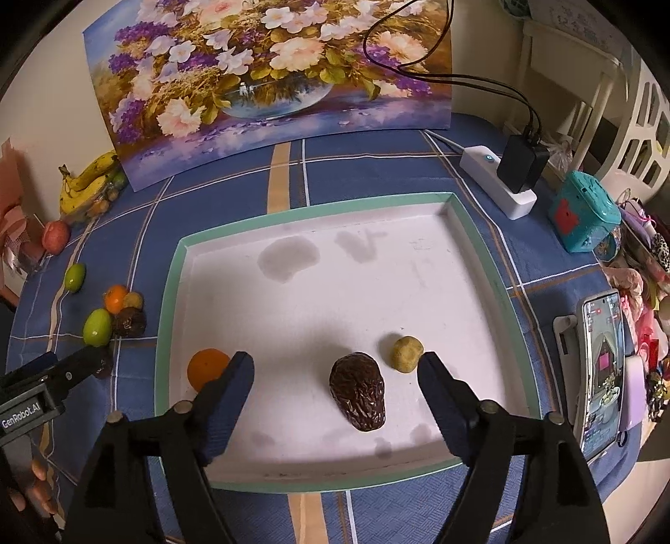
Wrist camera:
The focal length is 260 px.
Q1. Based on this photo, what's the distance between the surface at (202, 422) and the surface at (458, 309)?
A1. 20.4 cm

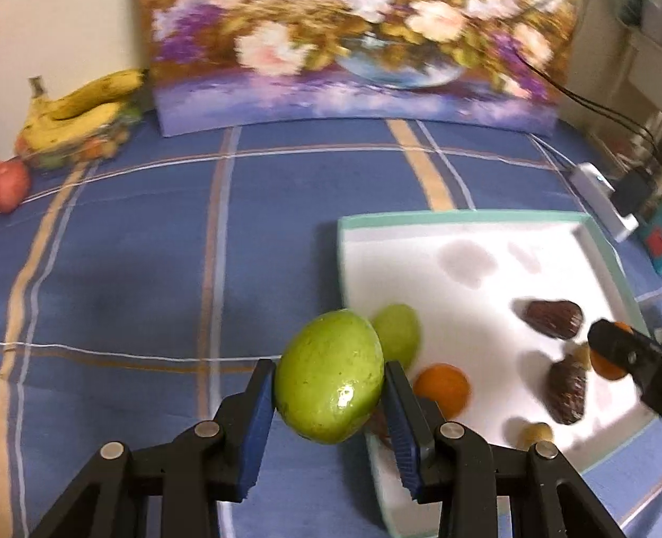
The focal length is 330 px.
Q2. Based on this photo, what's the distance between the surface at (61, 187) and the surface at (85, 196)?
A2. 7.1 cm

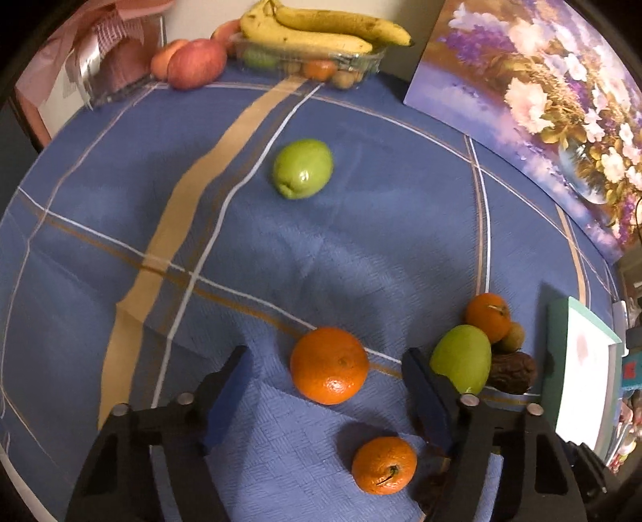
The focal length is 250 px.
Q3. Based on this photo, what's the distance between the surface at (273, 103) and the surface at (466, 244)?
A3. 22.3 cm

